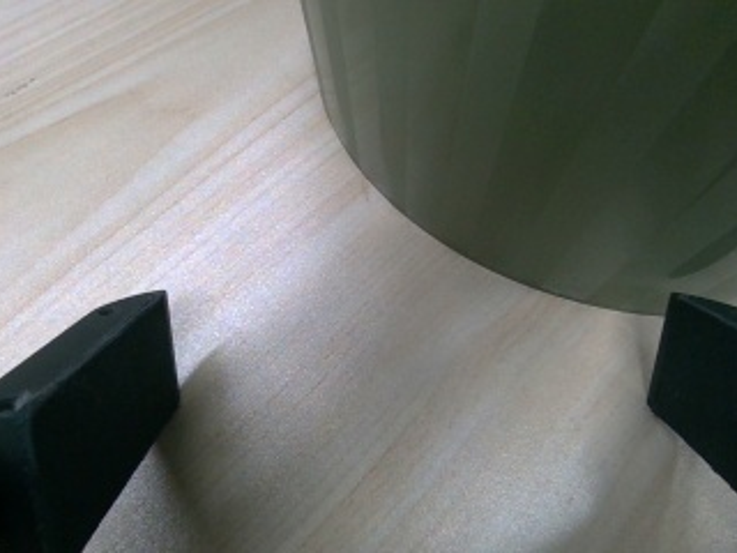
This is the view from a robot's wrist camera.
Prompt: Estimate how far from the lens point (655, 429) is.
Response: 0.094 meters

Prompt: Find the distance between point (722, 250) and the camera.
Response: 0.077 meters

Prompt: For this image, determine the depth of point (291, 47).
Response: 0.141 meters

Prompt: From the camera, how far is point (100, 346)?
Response: 0.066 meters

Prompt: Quick one: depth of point (445, 120)?
Response: 0.079 meters

Prompt: How far away does point (595, 441) sit from the point where this was shot?
Response: 0.093 meters

Prompt: How far is point (100, 346) from point (722, 250)?
Response: 0.092 meters

Prompt: How far is point (383, 245) from me, looking through this camera?
Response: 0.112 meters

